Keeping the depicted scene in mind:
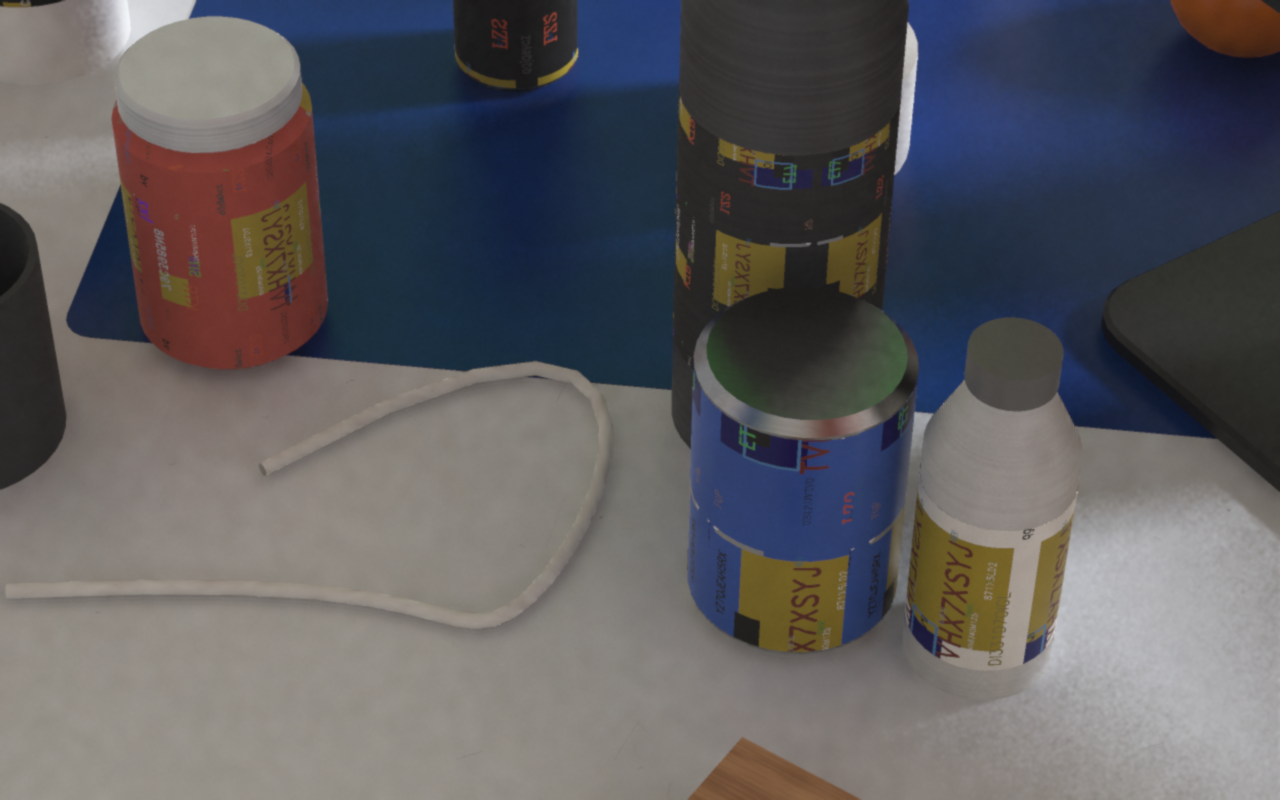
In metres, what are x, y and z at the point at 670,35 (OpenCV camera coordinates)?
(0.013, -0.160, 1.258)

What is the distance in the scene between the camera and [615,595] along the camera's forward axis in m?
1.010

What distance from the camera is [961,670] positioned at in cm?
96.7

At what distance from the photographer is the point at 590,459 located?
1060 mm

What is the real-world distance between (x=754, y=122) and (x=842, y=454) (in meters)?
0.115

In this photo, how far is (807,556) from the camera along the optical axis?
95.2 centimetres

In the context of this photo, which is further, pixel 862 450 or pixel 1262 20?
pixel 1262 20

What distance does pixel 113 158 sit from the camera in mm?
1190

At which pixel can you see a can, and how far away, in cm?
(799, 468), 92.5 cm

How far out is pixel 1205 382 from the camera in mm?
1080

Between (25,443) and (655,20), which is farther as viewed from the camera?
(655,20)

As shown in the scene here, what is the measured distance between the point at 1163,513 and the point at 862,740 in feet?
0.522

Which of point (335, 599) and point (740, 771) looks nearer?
point (740, 771)

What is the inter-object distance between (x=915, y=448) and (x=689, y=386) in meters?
0.090

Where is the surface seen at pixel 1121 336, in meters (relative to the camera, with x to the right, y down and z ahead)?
(0.185, -0.024, 1.099)

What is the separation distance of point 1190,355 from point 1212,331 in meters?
0.017

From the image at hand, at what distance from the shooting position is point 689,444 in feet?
3.489

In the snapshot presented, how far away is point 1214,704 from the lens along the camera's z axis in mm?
975
